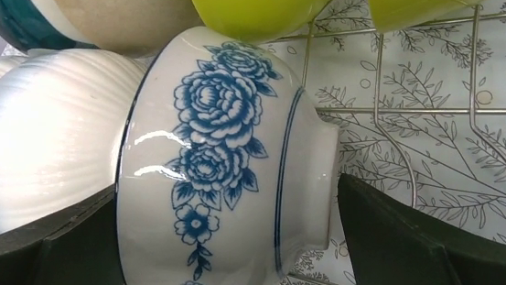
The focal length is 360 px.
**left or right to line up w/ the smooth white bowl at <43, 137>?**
Left.

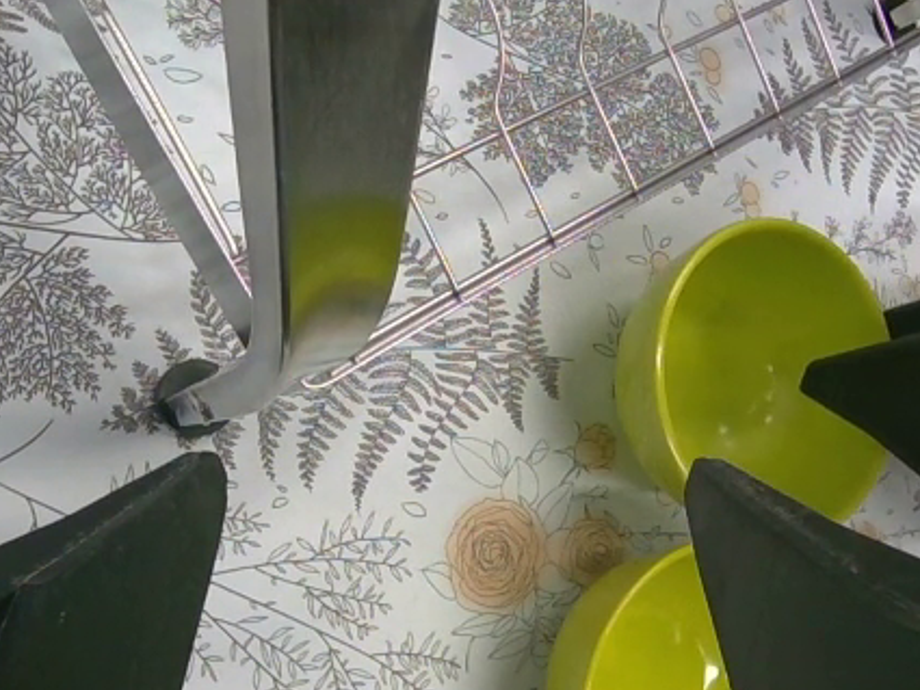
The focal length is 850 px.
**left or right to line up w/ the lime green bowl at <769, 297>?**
Right.

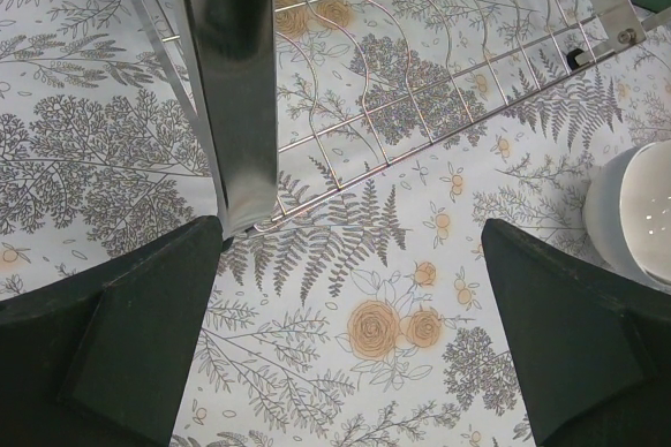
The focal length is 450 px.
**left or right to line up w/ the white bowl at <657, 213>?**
Right.

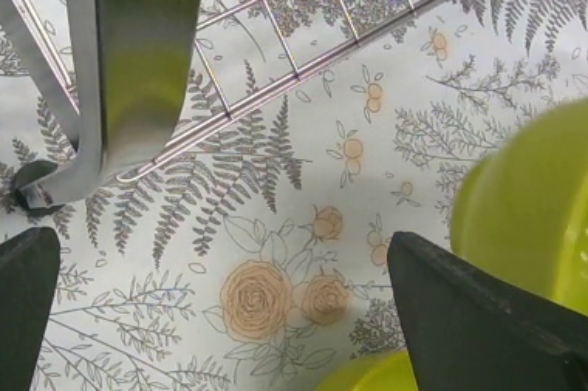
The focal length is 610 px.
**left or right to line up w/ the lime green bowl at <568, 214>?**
Right.

